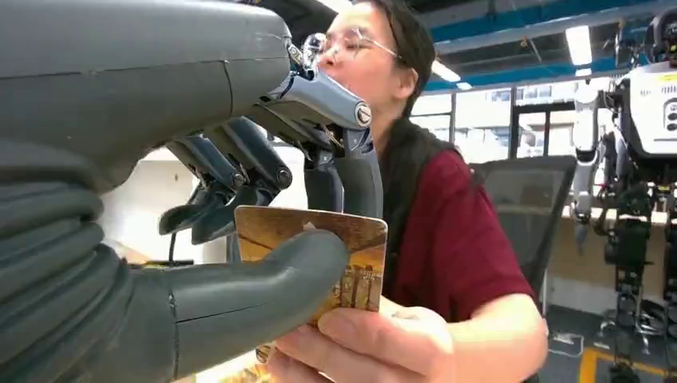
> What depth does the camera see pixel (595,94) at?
~151.8 centimetres
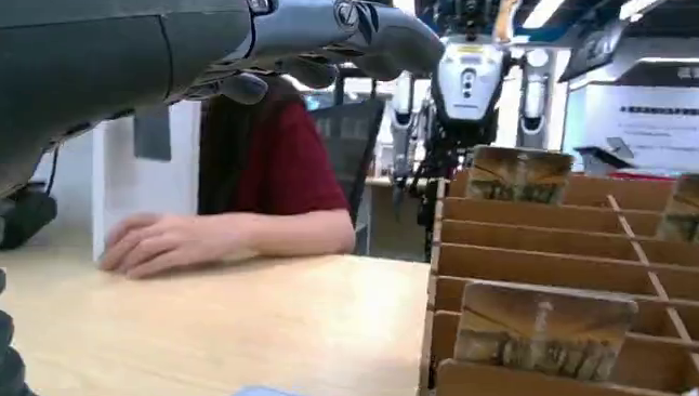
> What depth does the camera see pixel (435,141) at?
~216.6 centimetres
